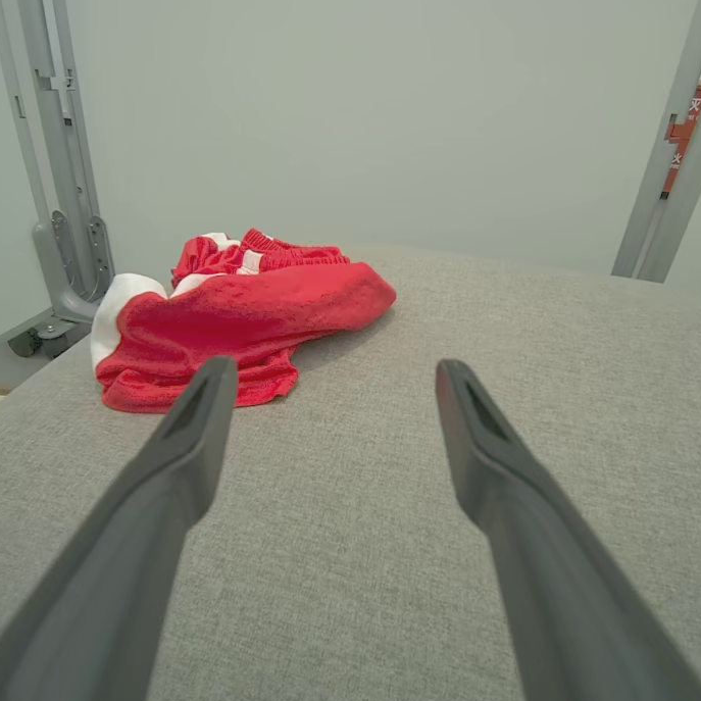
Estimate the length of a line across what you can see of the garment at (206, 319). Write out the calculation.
Actual size ≈ 20.0 cm
Edge pixels: (93, 328), (387, 307)
Apparent size = √((387 - 93)² + (328 - 307)²) = 295 px
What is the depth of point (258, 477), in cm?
26.0
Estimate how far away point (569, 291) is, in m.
0.45
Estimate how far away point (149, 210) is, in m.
1.02
